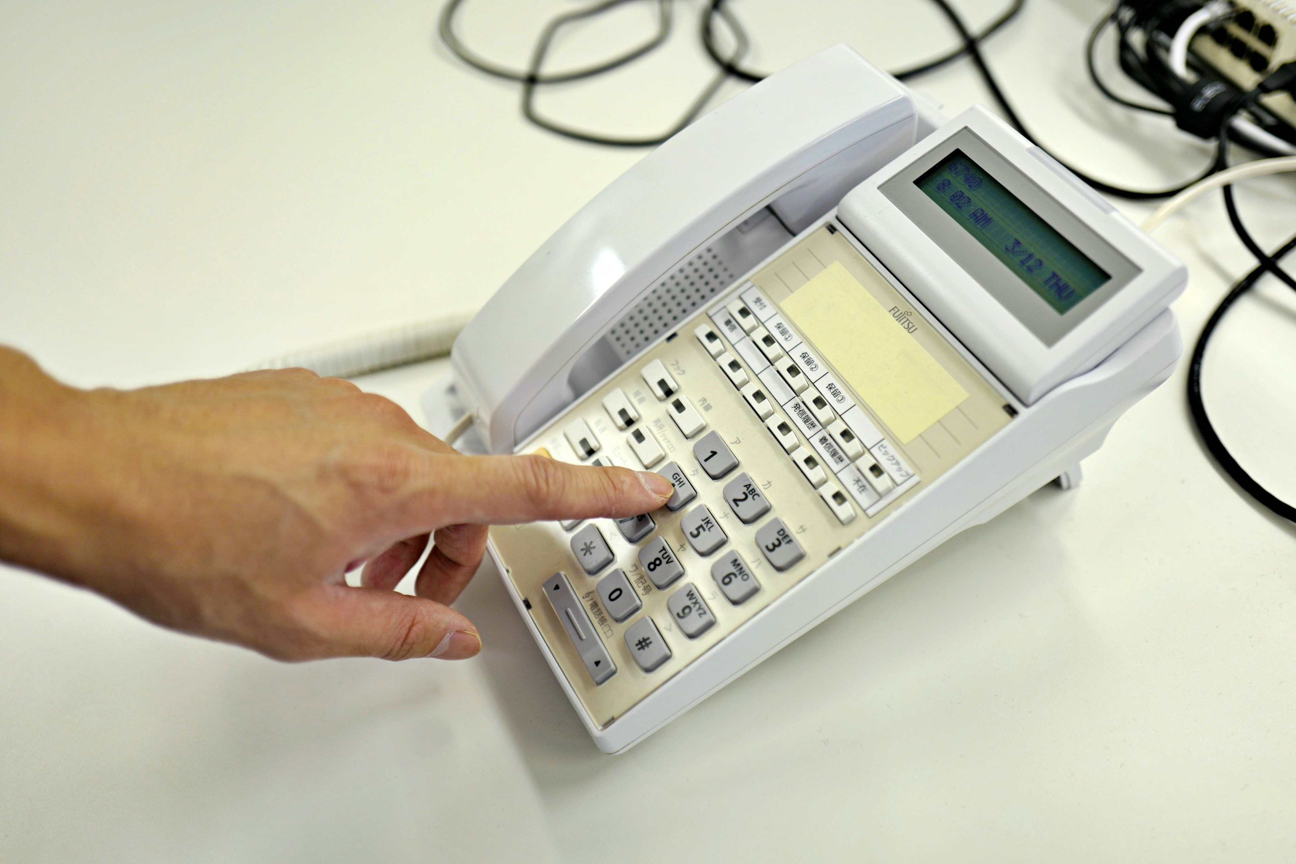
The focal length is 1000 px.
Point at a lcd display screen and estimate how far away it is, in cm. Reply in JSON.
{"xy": [1012, 231], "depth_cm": 29.2}
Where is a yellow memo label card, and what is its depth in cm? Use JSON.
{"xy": [874, 352], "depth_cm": 29.7}
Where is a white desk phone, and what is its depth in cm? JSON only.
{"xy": [800, 372], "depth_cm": 30.4}
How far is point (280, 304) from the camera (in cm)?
42.6
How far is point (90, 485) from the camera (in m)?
0.239
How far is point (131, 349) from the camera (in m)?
0.416
